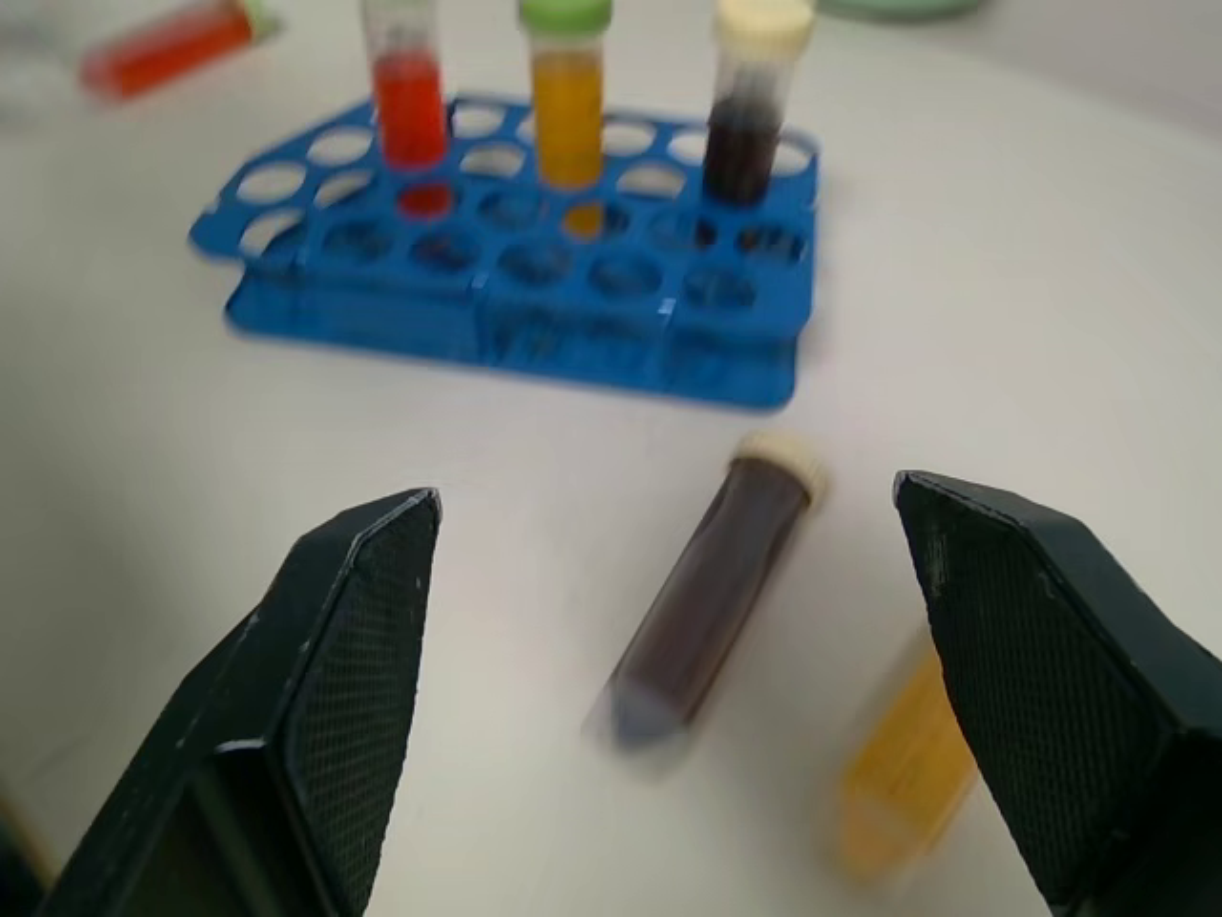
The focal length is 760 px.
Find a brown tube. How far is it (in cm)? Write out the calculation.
Pixel: (663, 677)
Edges: (673, 573), (749, 616)
Span in pixels = √((749 − 673)² + (616 − 573)²) = 87 px
Actual span ≈ 2.5 cm
Distance from the camera = focal length × actual span ÷ span in pixels = 760 × 2.5 ÷ 87 = 21.8 cm
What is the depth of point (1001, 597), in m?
0.077
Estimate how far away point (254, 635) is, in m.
0.064
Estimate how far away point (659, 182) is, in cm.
31.6
